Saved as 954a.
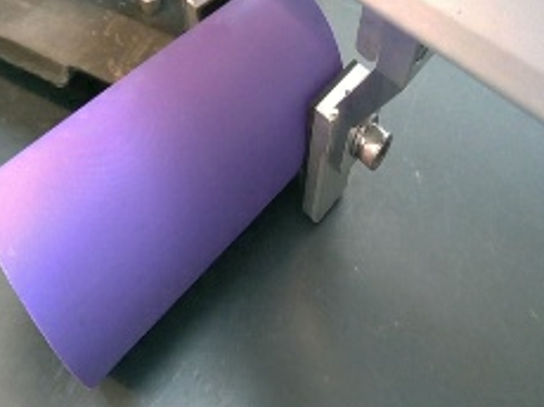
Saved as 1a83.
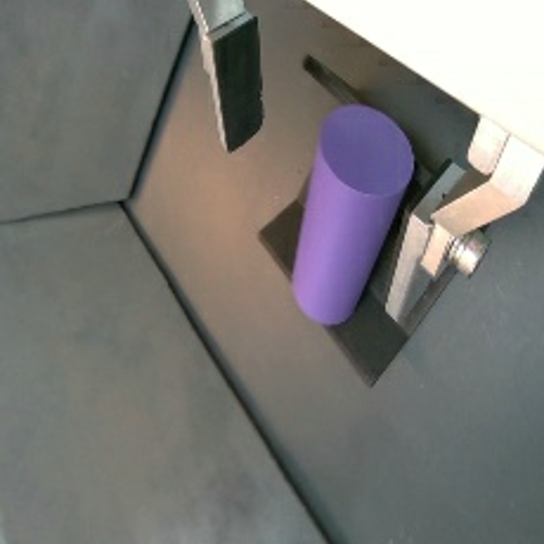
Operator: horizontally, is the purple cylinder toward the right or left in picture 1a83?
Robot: right
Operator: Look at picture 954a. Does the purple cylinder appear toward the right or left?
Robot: left
